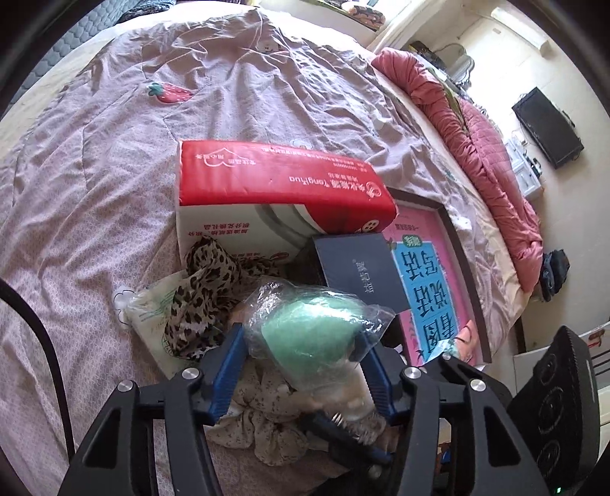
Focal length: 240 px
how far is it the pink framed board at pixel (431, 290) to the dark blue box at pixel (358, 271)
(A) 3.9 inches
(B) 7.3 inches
(B) 7.3 inches

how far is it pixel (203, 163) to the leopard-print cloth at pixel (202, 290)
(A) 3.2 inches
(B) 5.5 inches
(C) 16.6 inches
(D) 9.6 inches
(A) 3.2 inches

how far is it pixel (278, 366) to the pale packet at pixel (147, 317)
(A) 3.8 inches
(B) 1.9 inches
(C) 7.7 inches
(A) 3.8 inches

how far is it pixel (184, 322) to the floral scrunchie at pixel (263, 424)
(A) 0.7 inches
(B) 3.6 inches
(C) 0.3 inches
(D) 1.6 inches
(B) 3.6 inches

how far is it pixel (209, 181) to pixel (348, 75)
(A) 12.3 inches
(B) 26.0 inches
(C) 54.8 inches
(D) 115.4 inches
(B) 26.0 inches

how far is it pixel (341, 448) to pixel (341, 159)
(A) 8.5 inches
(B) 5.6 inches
(A) 8.5 inches

